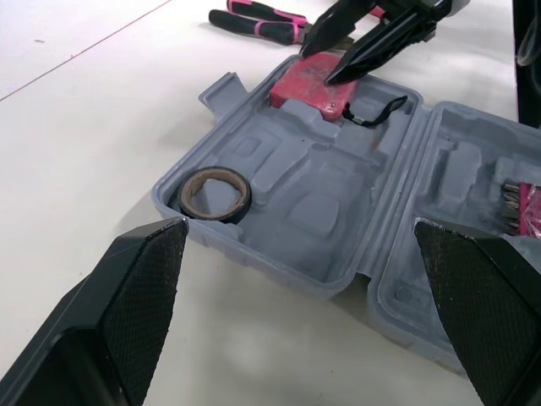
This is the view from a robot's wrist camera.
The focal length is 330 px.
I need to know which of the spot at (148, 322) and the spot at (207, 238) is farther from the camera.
the spot at (207, 238)
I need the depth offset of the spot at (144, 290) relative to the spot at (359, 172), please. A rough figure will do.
-155mm
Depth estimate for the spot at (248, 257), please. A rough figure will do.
171mm
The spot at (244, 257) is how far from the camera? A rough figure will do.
174mm
